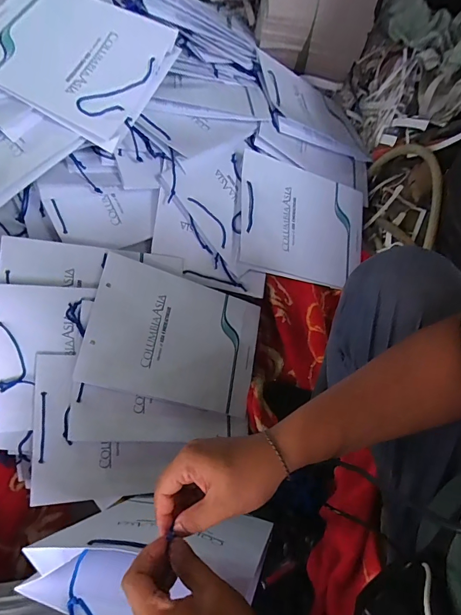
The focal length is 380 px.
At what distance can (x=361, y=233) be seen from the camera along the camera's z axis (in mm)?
997

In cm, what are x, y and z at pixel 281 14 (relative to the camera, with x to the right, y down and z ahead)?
(13.1, -70.7, 108.4)

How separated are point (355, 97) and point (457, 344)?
105.0cm

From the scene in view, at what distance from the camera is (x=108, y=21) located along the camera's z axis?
0.844 metres

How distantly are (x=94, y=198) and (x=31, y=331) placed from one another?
0.310 metres

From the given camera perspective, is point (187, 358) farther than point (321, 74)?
No

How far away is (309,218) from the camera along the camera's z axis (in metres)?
0.942

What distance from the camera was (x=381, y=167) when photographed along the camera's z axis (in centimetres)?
105.8

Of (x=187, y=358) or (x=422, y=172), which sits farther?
(x=422, y=172)

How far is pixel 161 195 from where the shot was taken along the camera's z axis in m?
0.854

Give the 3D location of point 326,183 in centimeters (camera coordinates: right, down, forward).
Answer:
(23.4, -28.5, 97.4)

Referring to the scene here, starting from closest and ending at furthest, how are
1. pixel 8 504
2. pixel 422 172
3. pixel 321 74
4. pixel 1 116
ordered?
pixel 8 504, pixel 1 116, pixel 422 172, pixel 321 74

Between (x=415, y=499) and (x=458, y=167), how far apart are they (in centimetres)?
81.1

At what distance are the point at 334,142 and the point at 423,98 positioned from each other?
0.275 m

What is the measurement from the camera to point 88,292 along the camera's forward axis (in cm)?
75.8

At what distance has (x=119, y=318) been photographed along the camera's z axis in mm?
740

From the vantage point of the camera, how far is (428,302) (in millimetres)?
421

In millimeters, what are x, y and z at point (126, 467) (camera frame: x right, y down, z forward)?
(-194, 302, 674)

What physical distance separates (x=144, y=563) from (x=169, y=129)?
806 mm

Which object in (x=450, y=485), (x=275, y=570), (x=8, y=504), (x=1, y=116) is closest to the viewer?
(x=450, y=485)

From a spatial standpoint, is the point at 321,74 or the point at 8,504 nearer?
the point at 8,504

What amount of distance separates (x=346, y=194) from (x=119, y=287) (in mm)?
602

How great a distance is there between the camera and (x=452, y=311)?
0.413m
